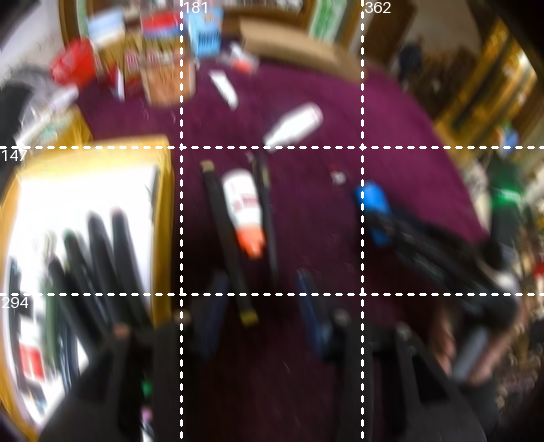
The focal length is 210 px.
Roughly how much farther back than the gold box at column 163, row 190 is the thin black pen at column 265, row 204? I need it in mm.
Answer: 42 mm
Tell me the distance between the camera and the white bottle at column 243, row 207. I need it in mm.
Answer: 168 mm
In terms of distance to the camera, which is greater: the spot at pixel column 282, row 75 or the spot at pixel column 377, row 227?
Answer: the spot at pixel column 282, row 75
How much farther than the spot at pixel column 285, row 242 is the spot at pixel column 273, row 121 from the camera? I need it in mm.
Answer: 75 mm
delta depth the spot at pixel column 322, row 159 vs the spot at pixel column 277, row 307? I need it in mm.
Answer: 82 mm
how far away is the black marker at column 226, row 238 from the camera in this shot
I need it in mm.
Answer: 165 mm
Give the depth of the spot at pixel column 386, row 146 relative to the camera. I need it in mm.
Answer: 288 mm
